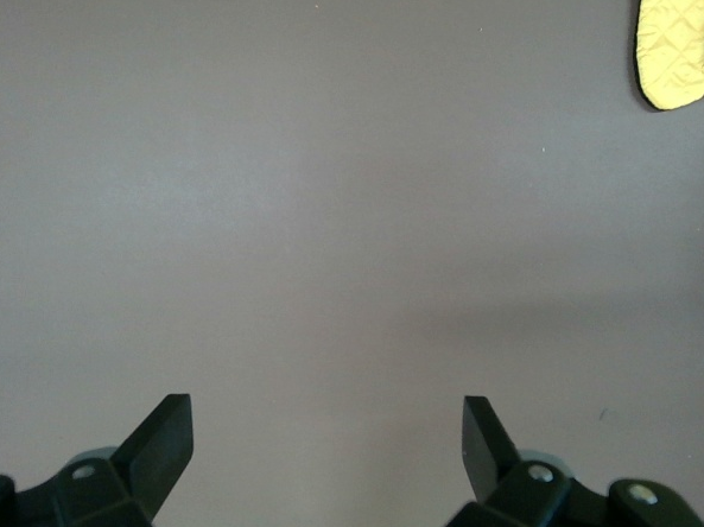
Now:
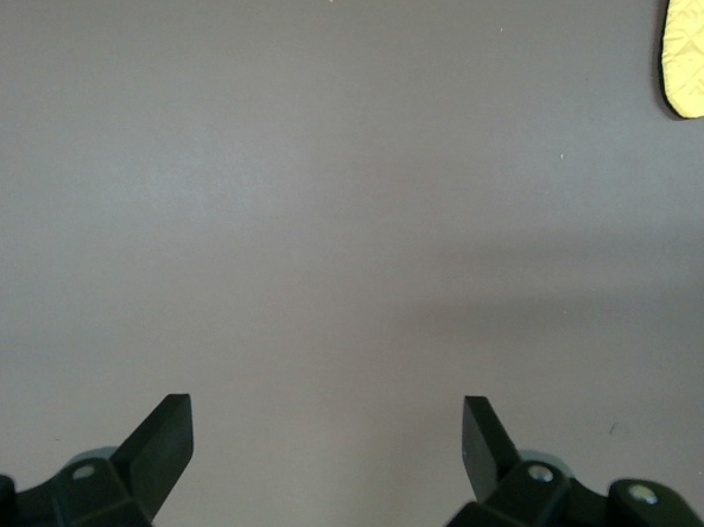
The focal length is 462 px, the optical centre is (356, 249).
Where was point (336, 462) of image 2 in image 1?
[332, 453]
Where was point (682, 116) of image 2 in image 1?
[658, 108]
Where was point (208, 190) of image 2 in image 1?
[202, 191]
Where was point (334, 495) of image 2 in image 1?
[331, 486]
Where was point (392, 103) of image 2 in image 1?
[377, 103]
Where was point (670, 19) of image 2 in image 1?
[642, 15]
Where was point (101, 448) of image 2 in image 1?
[101, 448]
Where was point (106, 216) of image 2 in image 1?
[104, 219]
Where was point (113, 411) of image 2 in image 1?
[114, 408]
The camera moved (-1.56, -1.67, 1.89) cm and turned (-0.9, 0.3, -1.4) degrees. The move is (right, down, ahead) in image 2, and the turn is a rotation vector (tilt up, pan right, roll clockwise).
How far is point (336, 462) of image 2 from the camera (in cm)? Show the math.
Same point in image 1: (332, 453)
Lens distortion: small
With the camera's turn undone = (332, 453) rotated by (0.9, -0.3, 1.4) degrees = (325, 444)
Disparity in y = 444 - 462 = -18 px
Pixels from centre = 444 - 249 = 195 px
Depth = (focal length * move down - pixels from centre * move ahead) / disparity = (462 * (-1.67) - 195 * 1.89) / (-18) = (-771.54 - 368.55) / (-18) = -1140.09 / (-18) = 63.3 cm
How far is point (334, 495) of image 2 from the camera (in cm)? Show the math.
Same point in image 1: (331, 486)
Lens distortion: small
With the camera's turn undone = (331, 486) rotated by (0.9, -0.3, 1.4) degrees = (323, 476)
Disparity in y = 476 - 495 = -19 px
Pixels from centre = 476 - 249 = 227 px
Depth = (focal length * move down - pixels from centre * move ahead) / disparity = (462 * (-1.67) - 227 * 1.89) / (-19) = (-771.54 - 429.03) / (-19) = -1200.57 / (-19) = 63.2 cm
